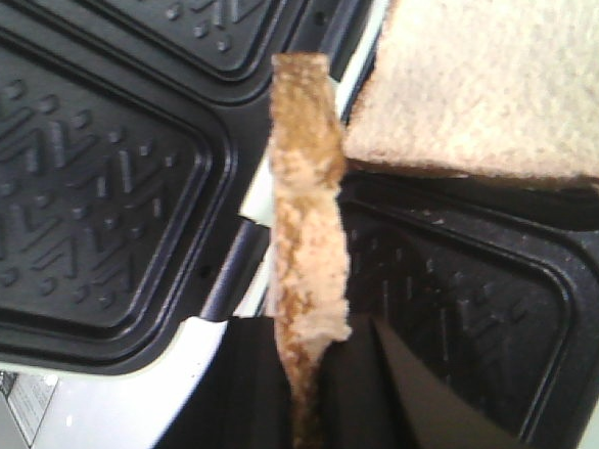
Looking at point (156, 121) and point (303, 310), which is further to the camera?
point (156, 121)

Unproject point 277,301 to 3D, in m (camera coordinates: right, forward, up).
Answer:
(-0.004, 0.102, -0.015)

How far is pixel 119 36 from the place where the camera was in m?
0.197

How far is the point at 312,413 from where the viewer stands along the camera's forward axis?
0.100 m

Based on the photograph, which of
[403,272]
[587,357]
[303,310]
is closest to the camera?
[303,310]

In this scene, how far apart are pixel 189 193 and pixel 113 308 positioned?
59mm

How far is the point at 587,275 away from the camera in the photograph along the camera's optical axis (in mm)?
149

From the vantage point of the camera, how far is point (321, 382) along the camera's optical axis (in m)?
0.100

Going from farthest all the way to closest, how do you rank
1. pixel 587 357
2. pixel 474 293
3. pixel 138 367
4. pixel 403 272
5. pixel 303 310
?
pixel 138 367 > pixel 403 272 > pixel 474 293 > pixel 587 357 > pixel 303 310

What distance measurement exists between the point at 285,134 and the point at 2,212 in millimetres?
142

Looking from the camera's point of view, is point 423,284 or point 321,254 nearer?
point 321,254

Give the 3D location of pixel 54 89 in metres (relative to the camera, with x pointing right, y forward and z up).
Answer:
(-0.092, 0.189, 0.051)

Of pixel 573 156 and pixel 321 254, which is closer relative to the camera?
pixel 321 254

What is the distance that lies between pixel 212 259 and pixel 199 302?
0.021 meters

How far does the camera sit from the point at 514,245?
16.6 cm

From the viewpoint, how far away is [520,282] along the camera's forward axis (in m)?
0.164

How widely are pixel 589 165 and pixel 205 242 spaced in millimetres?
154

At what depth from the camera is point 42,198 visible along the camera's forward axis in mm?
196

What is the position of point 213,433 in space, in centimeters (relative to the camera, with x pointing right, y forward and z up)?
(-1.4, 8.3, -3.4)

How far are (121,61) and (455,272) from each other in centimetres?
15.1

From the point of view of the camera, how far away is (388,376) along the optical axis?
9.6cm

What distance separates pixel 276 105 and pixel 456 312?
10.8 cm

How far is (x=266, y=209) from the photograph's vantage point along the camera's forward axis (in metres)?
0.241
